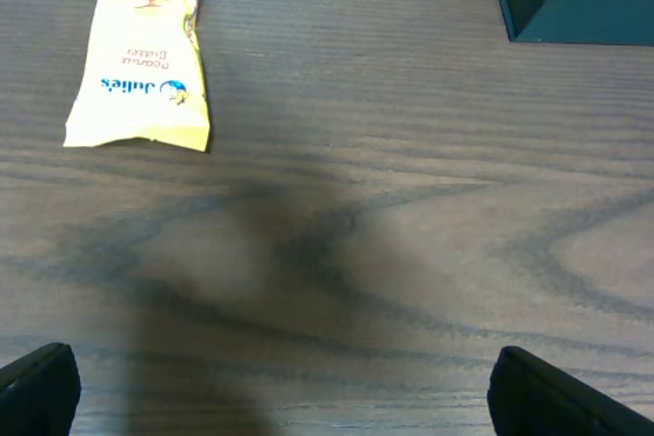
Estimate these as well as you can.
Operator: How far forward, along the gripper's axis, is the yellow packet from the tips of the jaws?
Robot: 5.4 inches
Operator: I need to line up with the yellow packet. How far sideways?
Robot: 2.5 inches left
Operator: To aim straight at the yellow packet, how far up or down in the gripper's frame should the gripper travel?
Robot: 1.1 inches up
